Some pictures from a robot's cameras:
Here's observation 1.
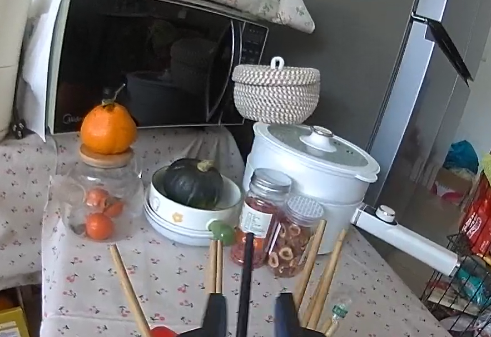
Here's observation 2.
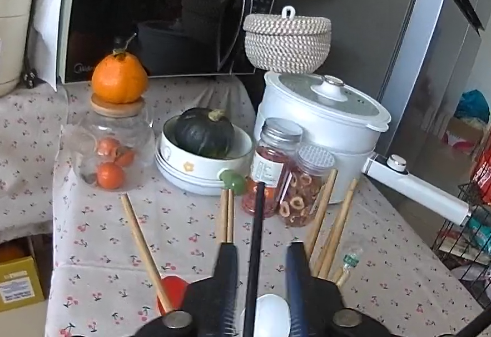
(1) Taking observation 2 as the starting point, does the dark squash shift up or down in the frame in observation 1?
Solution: down
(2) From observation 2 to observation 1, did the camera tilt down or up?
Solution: up
